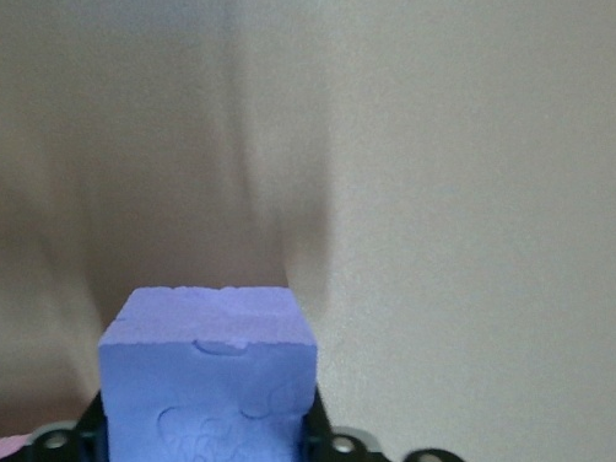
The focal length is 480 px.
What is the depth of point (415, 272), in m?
0.179
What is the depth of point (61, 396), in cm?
18.8
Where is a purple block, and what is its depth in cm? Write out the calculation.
Location: (209, 371)
Endpoints: (104, 406), (309, 406)
Size in pixels = 309 − 104 = 205 px
Real size ≈ 5.4 cm
Distance = focal length × real size / size in pixels = 480 × 5.4 / 205 = 12.6 cm
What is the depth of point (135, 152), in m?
0.166
